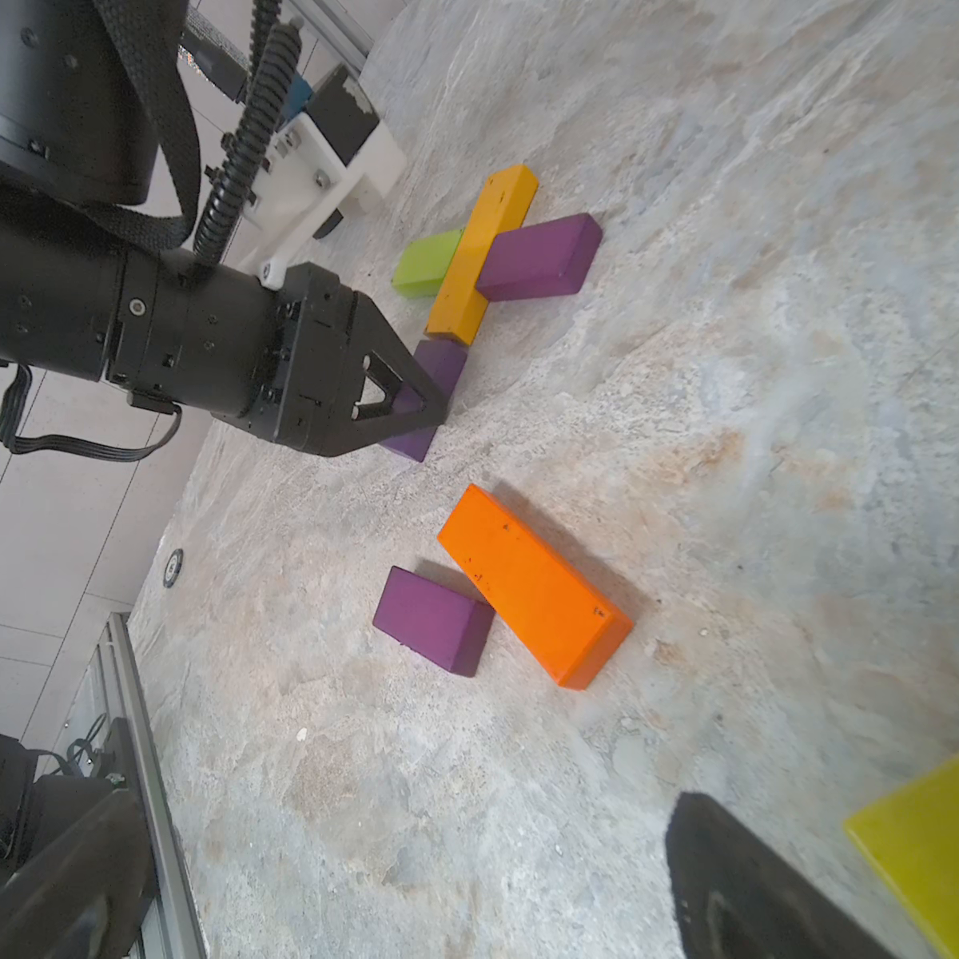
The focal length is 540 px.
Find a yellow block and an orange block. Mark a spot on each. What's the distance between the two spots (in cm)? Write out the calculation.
Yellow block: at (506, 197), depth ≈ 29.0 cm
Orange block: at (565, 621), depth ≈ 18.3 cm
Gap across the image ≈ 19.2 cm
Depth gap = 29.0 − 18.3 = 10.7 cm
Distance = √(gap across the image² + depth gap²) = √(19.2² + 10.7²) = 22.0 cm
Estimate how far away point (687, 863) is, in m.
0.088
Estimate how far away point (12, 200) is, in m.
0.181
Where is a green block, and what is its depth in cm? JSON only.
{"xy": [426, 257], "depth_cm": 34.0}
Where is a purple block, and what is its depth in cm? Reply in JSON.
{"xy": [426, 614], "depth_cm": 23.6}
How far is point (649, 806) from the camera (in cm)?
15.9
